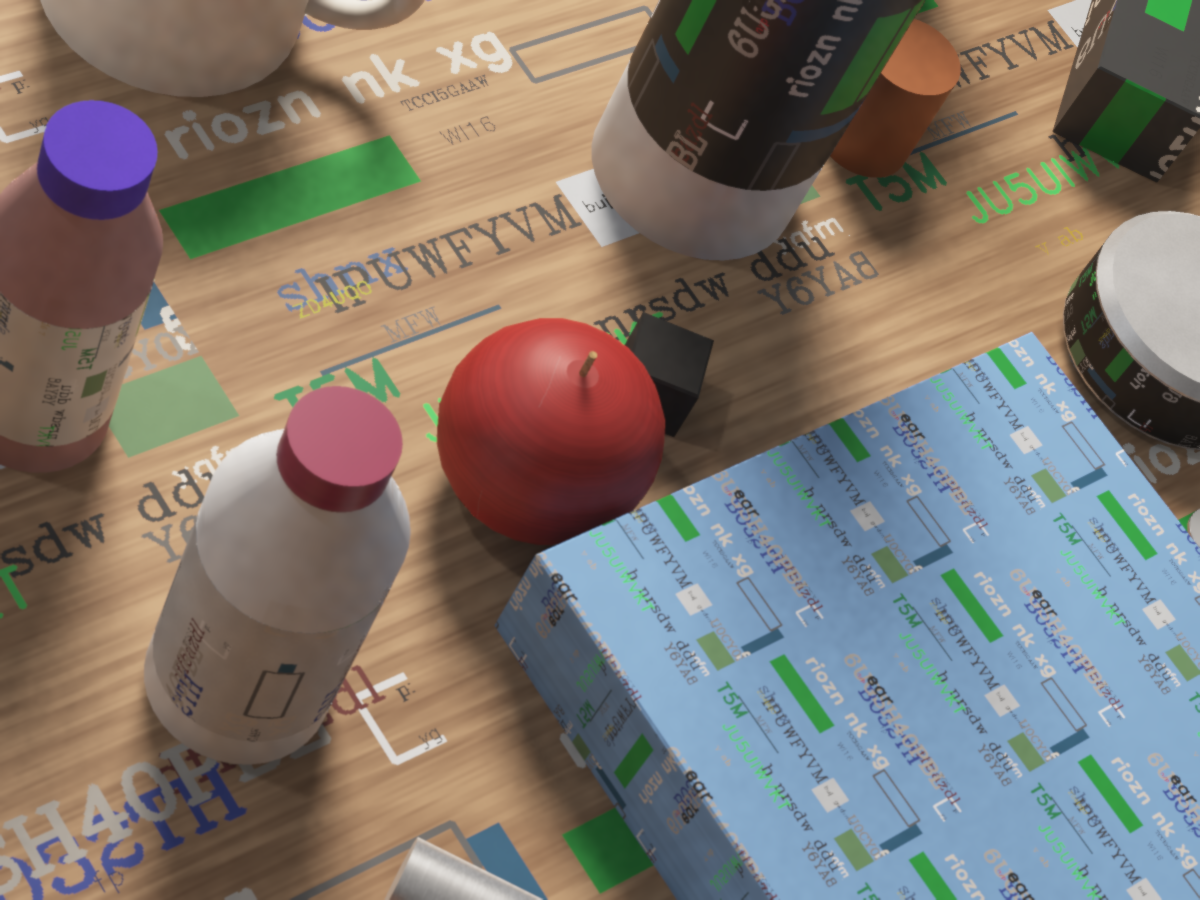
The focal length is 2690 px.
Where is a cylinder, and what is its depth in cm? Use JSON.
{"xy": [900, 104], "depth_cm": 94.5}
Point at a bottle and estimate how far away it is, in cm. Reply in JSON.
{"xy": [73, 283], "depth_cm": 72.9}
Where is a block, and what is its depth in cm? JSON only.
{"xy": [671, 365], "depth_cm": 86.9}
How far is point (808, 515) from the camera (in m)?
0.828
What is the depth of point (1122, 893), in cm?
79.0
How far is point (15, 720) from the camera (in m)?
0.758
